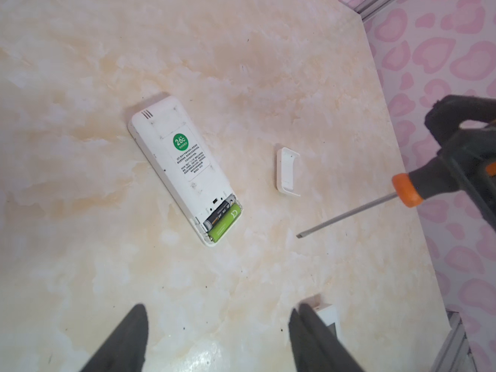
In reality, the face-down remote at (181,169) is 5cm wide.
As for the face-down remote at (181,169) and the screwdriver at (405,189), the farther away is the face-down remote.
Of the desk at (27,107) and the cover plate at (288,172), the camera is closer to the desk.
End to end, the face-down remote at (181,169) spans about 12cm.
